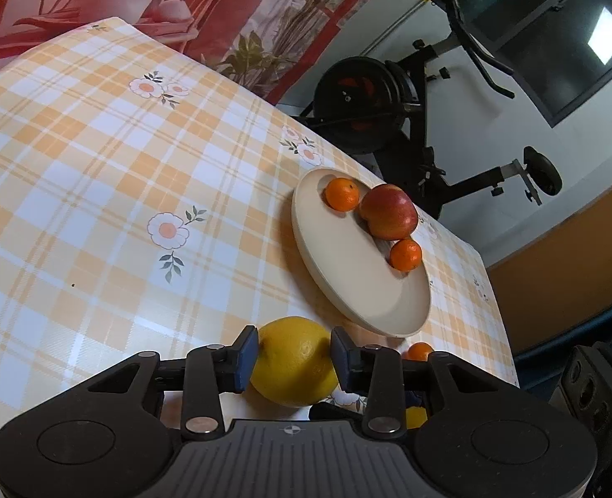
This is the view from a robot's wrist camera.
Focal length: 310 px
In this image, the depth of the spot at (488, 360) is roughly 429 mm.
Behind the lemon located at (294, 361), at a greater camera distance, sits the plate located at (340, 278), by 143 mm.
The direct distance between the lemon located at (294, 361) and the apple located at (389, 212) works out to 231 mm.
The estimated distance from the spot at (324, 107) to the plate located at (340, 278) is 1315 mm.
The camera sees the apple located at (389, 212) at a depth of 331 mm.
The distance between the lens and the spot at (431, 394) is 82 mm.
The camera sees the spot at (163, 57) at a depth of 310 mm.
